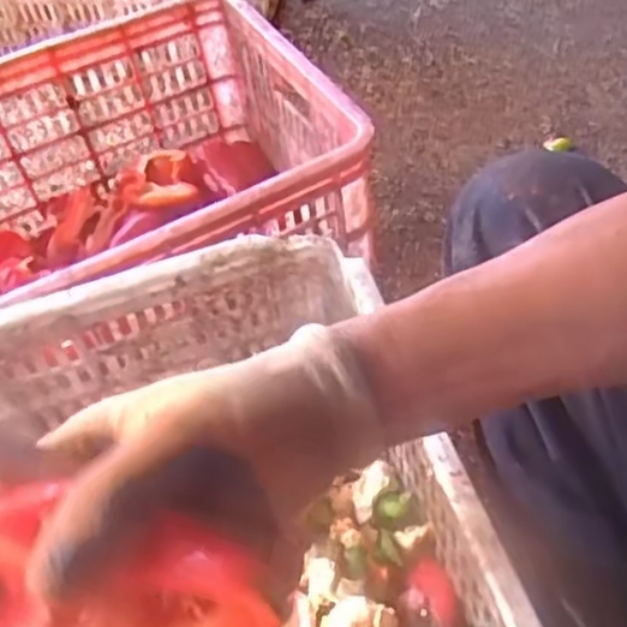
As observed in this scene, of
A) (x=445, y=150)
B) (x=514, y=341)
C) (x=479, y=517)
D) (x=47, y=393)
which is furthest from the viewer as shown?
(x=445, y=150)

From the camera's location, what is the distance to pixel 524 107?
3.322 feet

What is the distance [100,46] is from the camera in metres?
0.803

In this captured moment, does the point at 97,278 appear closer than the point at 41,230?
Yes

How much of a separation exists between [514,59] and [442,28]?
0.122 metres

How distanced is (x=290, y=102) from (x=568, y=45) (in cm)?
47.5

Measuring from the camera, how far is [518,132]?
1011 millimetres

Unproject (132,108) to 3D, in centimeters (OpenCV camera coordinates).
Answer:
(-20.3, -23.3, 87.8)

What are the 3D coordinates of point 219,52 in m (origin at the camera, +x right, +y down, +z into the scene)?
(-0.105, -0.293, 0.857)

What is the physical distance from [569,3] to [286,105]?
0.511 m

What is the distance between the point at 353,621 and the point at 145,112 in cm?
59.8

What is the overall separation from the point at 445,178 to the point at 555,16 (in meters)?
0.309

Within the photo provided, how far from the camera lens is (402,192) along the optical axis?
0.965m

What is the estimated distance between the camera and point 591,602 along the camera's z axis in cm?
48.2

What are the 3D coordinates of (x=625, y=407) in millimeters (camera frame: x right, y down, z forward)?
(166, 49, 417)

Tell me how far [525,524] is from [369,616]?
5.20 inches

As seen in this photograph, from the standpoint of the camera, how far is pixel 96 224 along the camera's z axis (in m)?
0.892

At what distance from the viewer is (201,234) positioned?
65.4 centimetres

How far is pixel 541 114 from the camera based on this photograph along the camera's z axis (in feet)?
3.300

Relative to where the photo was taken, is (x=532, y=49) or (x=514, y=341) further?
(x=532, y=49)

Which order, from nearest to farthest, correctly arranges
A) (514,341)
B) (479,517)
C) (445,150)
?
(514,341)
(479,517)
(445,150)

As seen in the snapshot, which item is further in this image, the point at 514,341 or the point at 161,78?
the point at 161,78

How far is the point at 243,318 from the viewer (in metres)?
0.696
